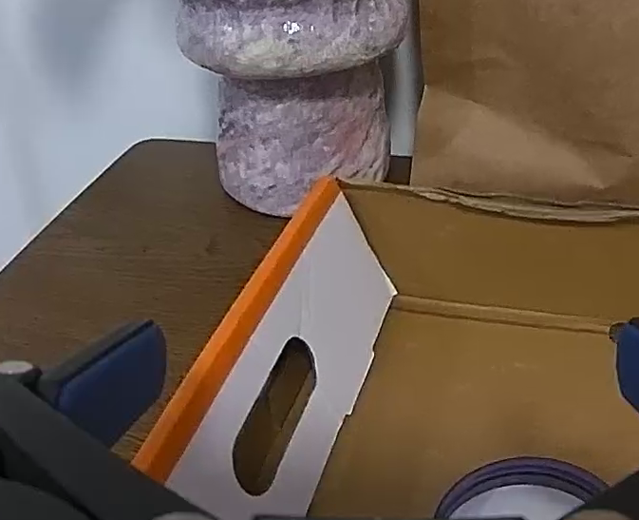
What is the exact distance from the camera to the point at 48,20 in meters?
0.539

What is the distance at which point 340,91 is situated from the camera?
0.389 meters

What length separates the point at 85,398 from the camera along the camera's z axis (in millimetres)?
112

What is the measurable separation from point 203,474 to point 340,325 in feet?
0.346

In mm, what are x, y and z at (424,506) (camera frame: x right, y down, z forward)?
(37, 93, 254)

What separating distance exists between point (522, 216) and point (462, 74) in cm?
13.9

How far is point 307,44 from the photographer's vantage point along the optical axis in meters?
0.347

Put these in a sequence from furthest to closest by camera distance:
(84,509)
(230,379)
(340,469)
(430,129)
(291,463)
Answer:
1. (430,129)
2. (340,469)
3. (291,463)
4. (230,379)
5. (84,509)

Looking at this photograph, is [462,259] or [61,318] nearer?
[462,259]

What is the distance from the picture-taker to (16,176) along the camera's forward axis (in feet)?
2.138

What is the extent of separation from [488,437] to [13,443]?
228 mm

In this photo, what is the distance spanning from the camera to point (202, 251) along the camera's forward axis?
0.404 metres

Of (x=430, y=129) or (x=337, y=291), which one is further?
(x=430, y=129)

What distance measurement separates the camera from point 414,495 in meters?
0.258

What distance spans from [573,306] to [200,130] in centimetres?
33.7

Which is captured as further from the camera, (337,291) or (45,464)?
(337,291)

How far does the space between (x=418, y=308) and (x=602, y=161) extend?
5.55 inches

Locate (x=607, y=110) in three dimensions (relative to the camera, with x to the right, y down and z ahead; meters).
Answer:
(0.159, -0.080, 0.364)

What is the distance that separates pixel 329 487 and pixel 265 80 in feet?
0.727

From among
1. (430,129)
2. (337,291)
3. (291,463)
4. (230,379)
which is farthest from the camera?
(430,129)

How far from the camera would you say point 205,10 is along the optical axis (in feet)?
1.166

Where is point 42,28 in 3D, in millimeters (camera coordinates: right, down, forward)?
(-239, -186, 546)

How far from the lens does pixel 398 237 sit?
1.064 feet
